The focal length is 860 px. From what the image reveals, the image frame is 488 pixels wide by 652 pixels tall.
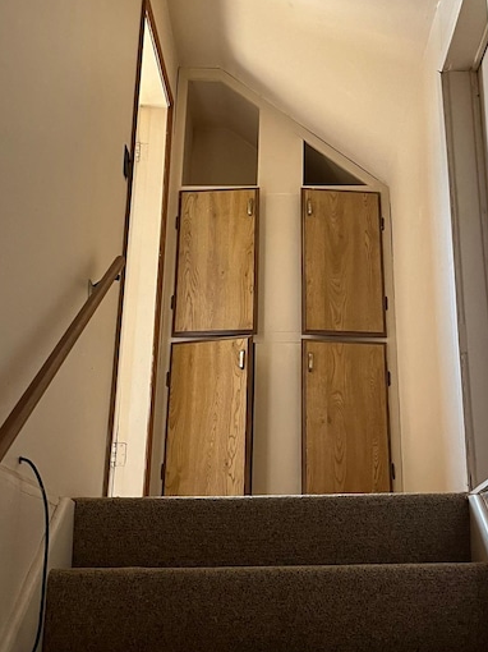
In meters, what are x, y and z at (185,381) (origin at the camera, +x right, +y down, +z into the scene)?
(-0.28, 0.27, 4.22)

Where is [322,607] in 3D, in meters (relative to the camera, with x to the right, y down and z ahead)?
(0.19, 0.66, 2.03)

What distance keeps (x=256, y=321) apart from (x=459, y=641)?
99.4 inches

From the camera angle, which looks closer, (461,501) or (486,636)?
(486,636)

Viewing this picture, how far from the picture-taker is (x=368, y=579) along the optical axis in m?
2.06

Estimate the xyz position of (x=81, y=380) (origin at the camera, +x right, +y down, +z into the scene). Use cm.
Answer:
(-48, 16, 258)

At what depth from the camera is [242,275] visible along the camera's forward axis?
444 cm

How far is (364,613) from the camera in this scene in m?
2.02

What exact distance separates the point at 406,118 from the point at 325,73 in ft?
1.75

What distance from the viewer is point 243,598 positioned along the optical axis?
80.6 inches

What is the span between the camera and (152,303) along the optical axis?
4.28 m

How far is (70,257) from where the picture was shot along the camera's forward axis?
2427 mm

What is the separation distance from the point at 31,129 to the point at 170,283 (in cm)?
244

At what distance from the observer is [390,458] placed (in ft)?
13.5

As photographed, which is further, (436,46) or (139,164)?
(139,164)

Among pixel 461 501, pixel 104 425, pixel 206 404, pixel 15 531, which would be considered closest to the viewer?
pixel 15 531

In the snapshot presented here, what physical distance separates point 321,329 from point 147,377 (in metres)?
0.90

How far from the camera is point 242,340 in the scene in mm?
4285

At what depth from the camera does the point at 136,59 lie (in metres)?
3.39

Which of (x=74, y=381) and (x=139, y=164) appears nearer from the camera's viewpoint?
(x=74, y=381)

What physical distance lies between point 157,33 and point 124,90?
3.21ft

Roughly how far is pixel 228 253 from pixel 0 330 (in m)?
2.71

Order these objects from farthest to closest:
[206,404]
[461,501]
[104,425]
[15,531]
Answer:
1. [206,404]
2. [104,425]
3. [461,501]
4. [15,531]
